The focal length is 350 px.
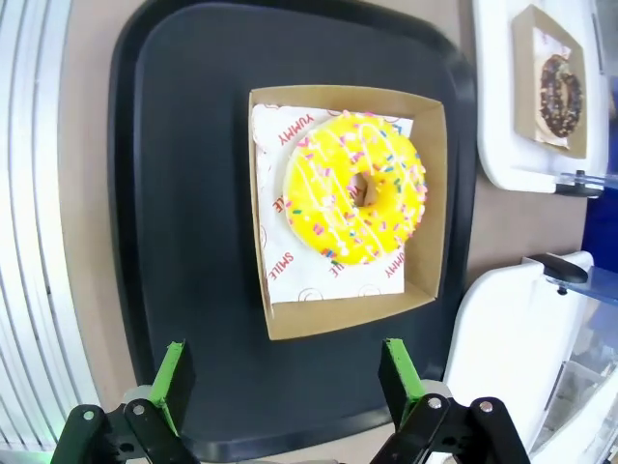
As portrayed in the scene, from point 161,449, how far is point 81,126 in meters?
0.191

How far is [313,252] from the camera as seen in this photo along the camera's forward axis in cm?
24.1

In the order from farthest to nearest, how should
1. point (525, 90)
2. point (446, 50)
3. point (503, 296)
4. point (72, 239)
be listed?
point (503, 296), point (525, 90), point (446, 50), point (72, 239)

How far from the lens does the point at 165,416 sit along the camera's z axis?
8.8 centimetres

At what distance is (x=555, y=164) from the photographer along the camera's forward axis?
326 mm

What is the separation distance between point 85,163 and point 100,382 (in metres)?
0.157

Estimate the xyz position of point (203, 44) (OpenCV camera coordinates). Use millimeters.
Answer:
(-67, -123, 191)

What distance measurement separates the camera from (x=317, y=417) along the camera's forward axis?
0.932 feet

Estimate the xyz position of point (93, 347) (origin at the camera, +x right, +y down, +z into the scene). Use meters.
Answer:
(-0.153, 0.076, 0.205)

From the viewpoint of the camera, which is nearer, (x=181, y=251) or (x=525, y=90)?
(x=181, y=251)

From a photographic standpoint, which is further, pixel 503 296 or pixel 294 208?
pixel 503 296

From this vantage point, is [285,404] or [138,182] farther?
[285,404]

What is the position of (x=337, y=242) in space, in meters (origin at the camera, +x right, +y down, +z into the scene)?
(0.017, 0.002, 0.217)

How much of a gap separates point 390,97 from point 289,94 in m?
0.069

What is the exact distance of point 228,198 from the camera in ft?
0.722

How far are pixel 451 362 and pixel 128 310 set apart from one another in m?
0.279

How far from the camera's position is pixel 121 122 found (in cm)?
18.2

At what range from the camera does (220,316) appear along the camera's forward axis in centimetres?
23.5

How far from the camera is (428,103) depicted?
0.223 m

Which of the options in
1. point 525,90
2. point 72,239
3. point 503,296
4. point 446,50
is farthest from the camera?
point 503,296

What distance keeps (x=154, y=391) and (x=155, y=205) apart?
0.455 feet

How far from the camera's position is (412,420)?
8.2 centimetres

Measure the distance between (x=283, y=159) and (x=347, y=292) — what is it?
107 millimetres
